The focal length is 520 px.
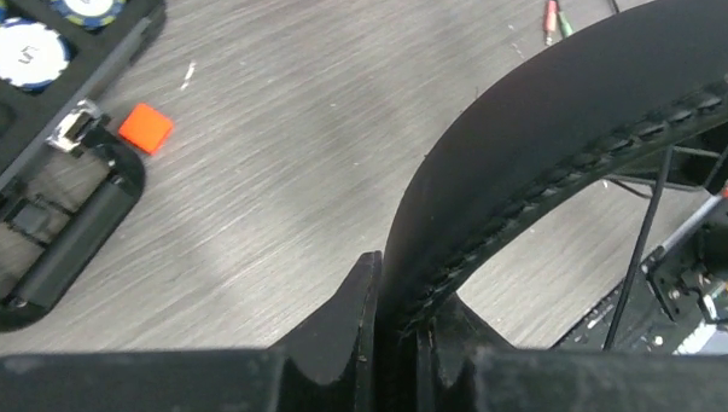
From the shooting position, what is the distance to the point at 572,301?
0.517 m

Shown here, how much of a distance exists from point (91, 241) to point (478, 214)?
1.114ft

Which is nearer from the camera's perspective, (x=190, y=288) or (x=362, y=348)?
(x=362, y=348)

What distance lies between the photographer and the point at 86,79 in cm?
33.1

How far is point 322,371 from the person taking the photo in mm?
69

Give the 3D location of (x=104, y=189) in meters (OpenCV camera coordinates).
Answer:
(-0.170, -0.011, 0.356)

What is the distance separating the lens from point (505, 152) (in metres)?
0.077

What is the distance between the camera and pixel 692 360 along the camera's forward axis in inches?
1.29

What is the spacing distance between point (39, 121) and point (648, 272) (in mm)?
568

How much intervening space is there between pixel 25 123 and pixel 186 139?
0.341 ft

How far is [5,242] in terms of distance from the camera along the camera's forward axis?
1.168ft

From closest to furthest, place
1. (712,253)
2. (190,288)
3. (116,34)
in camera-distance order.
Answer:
1. (116,34)
2. (190,288)
3. (712,253)

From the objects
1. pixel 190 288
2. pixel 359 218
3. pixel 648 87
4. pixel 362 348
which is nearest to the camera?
pixel 648 87

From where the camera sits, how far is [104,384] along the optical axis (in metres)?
0.034

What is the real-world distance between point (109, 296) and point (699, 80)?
1.277ft

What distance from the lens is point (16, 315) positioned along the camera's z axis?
33.6 centimetres

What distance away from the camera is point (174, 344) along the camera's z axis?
0.389 meters

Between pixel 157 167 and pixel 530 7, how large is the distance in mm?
389

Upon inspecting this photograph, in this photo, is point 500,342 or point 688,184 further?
point 688,184

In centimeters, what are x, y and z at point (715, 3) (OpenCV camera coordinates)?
(5.1, -2.9, 7.1)

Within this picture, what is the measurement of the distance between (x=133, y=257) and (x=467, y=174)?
0.353m

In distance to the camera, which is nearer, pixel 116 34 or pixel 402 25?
pixel 116 34

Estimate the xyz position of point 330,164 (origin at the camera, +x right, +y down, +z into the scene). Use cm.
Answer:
(-2.7, -3.4, 43.8)
